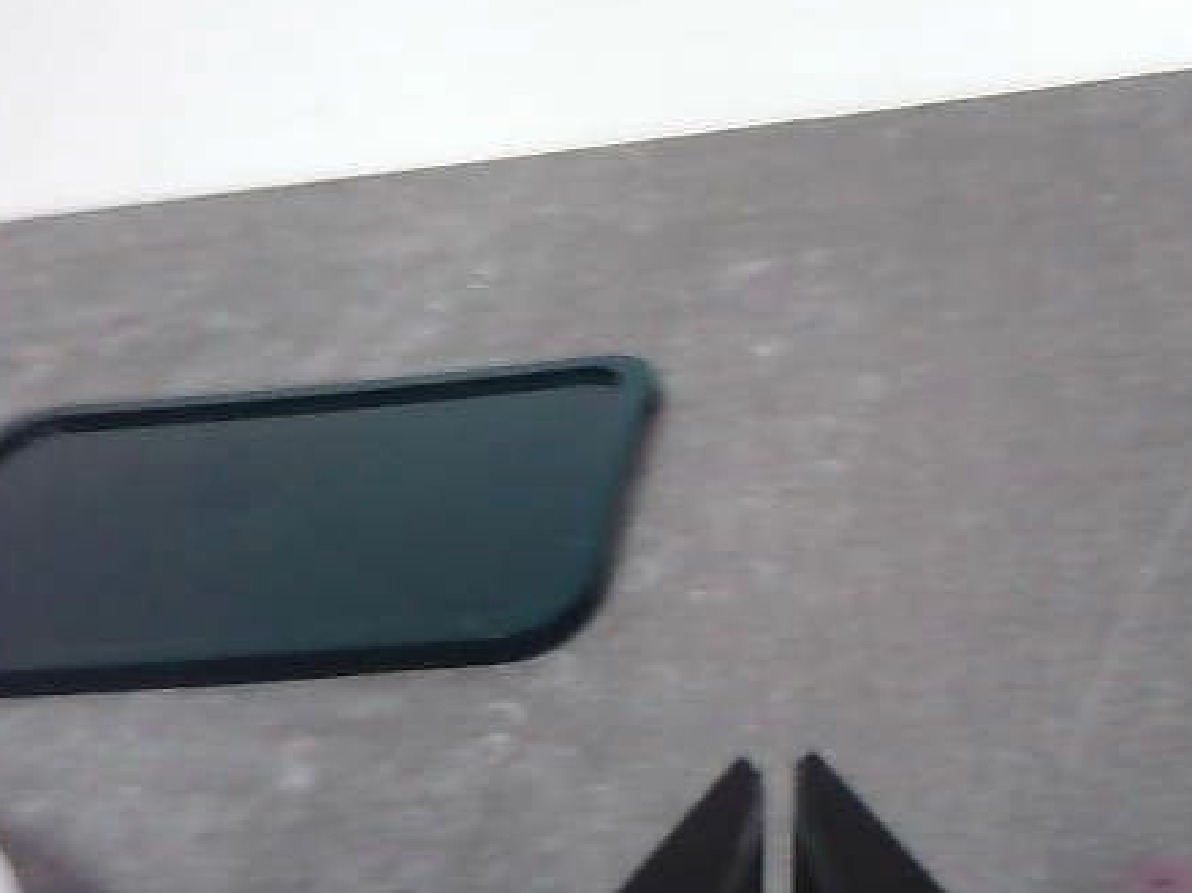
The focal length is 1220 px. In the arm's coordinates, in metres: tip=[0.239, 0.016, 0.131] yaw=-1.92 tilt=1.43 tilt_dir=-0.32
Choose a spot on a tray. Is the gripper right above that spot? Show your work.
Tray: pixel (264, 522)
Spot straight below the gripper: below the picture
Error right in the picture ≈ -0.187 m
Error up in the picture ≈ 0.256 m
Picture right, in the arm's axes = (cos(yaw), sin(yaw)) = (cos(-1.92), sin(-1.92)) = (-0.342, -0.940)
Picture up, in the arm's axes = (-sin(yaw), cos(yaw)) = (0.940, -0.342)
Move = error right × picture right + error up × picture up = -0.187 × (-0.342, -0.940) + 0.256 × (0.940, -0.342) = (0.305, 0.088) m
Target = tip + move = (0.239, 0.016) + (0.305, 0.088) = (0.544, 0.104) m
Distance to move = √(0.305² + 0.088²) = 0.317 m
Lined up (within 0.02 m)? 0.317 ≥ 0.02, so no
